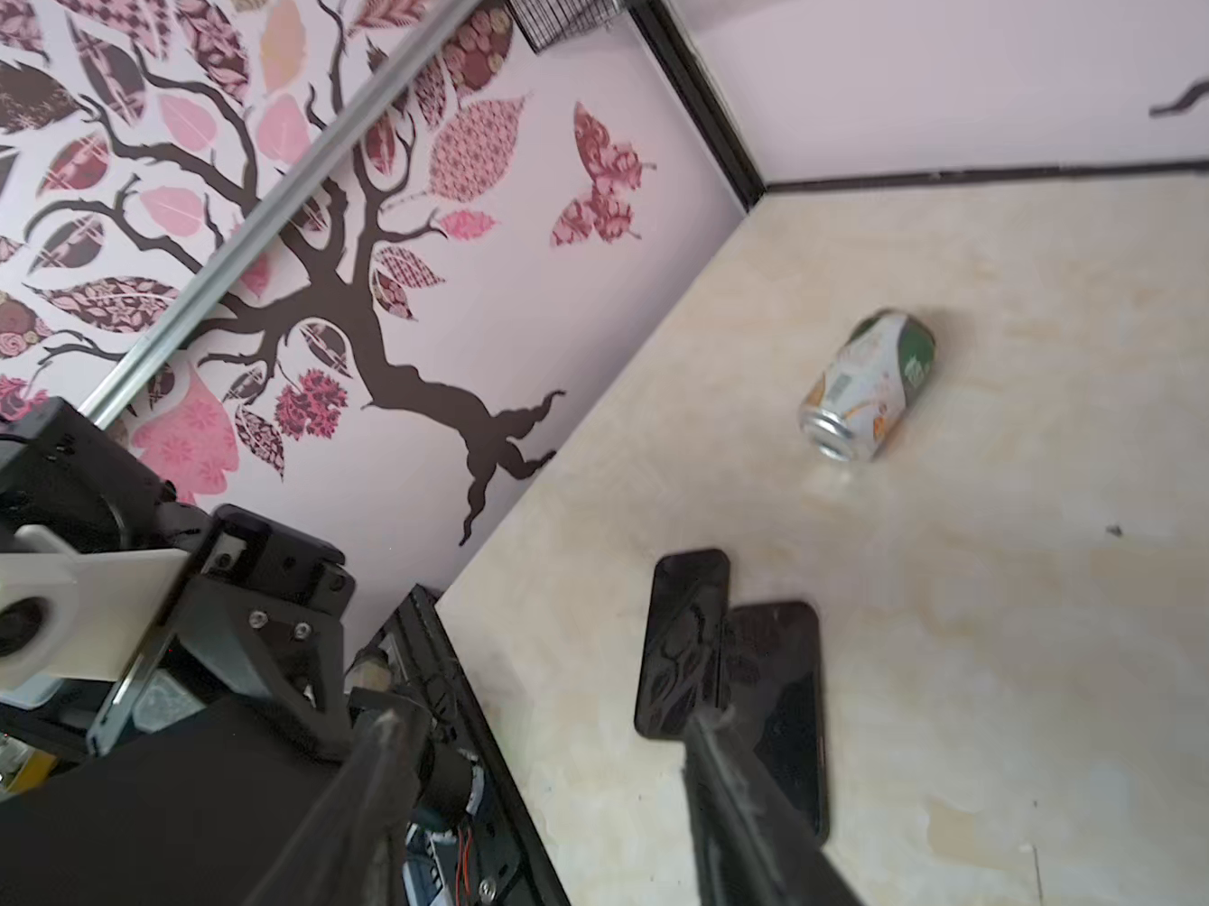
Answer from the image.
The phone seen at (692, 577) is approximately 66 millimetres in width.
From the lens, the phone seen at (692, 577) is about 538 millimetres away.
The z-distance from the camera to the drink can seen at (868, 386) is 476 millimetres.
